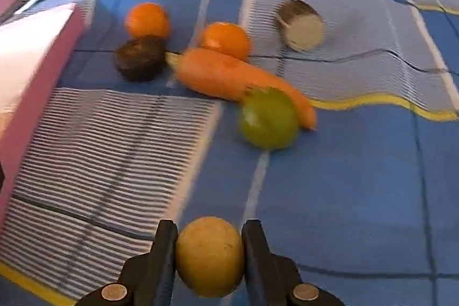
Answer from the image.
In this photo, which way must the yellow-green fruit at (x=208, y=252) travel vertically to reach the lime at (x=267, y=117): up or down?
up
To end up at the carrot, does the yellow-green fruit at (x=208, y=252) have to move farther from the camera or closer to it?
farther
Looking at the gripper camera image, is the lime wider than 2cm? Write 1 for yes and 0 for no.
1
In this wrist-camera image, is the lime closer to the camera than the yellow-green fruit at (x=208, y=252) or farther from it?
farther
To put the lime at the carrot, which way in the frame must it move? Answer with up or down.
up
